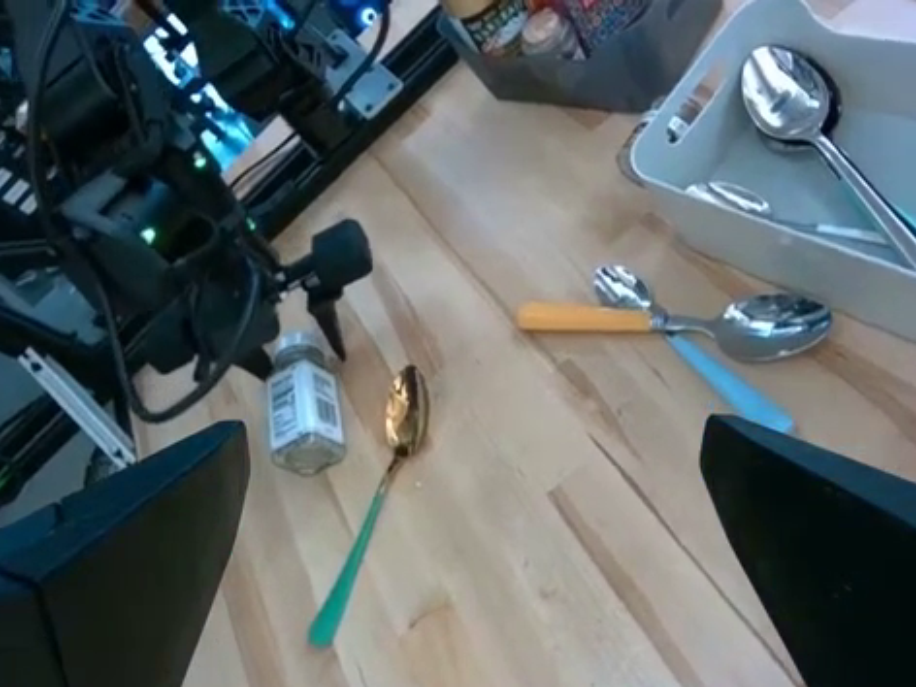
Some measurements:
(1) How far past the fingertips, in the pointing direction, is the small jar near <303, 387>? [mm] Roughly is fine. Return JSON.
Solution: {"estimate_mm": 350}
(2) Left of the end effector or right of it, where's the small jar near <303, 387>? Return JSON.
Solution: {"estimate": "left"}
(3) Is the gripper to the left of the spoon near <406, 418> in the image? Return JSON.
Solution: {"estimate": false}
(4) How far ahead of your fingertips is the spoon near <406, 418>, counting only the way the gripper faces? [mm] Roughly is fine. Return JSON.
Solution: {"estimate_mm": 304}
